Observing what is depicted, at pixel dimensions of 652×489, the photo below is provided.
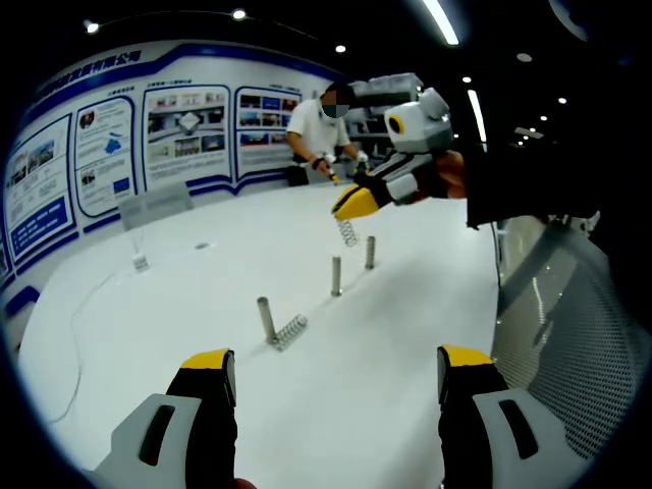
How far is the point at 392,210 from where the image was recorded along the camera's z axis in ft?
2.579

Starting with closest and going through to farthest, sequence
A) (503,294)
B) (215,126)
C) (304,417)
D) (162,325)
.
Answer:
1. (304,417)
2. (162,325)
3. (503,294)
4. (215,126)

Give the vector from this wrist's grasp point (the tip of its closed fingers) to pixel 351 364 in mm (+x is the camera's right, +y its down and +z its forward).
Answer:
(18, 58, 84)

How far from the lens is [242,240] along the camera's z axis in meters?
0.509

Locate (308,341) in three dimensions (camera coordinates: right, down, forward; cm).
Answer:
(-2.6, 10.3, 22.8)

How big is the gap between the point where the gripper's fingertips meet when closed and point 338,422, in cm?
8.9

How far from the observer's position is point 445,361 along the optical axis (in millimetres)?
86

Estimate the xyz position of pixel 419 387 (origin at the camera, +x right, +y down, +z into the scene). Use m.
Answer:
(0.085, 0.132, 0.165)

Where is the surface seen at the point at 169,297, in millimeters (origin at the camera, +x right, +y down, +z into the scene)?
(-272, 80, 281)

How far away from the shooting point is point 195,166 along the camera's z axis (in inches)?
68.30

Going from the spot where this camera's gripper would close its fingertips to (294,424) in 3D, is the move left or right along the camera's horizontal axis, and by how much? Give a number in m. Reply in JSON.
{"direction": "left", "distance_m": 0.034}

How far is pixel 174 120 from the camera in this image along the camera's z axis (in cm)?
136.2

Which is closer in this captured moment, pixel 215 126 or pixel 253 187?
pixel 215 126

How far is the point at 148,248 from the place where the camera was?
18.60 inches

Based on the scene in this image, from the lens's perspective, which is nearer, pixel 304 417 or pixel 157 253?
pixel 304 417

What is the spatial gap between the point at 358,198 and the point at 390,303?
0.509ft

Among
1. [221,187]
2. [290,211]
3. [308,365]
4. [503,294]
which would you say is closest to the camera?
[308,365]

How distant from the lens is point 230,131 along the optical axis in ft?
6.180

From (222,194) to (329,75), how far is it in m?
2.431

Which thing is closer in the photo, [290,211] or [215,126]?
[290,211]

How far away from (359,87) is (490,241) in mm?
2597

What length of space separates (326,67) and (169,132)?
2462mm

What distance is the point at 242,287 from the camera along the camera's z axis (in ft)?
1.062

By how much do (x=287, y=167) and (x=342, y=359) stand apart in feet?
9.176

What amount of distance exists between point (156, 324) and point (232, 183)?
2.268 m

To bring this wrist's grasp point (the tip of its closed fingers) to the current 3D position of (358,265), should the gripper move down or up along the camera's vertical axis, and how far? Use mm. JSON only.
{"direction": "up", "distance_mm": 31}

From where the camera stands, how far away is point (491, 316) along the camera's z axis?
0.794 feet
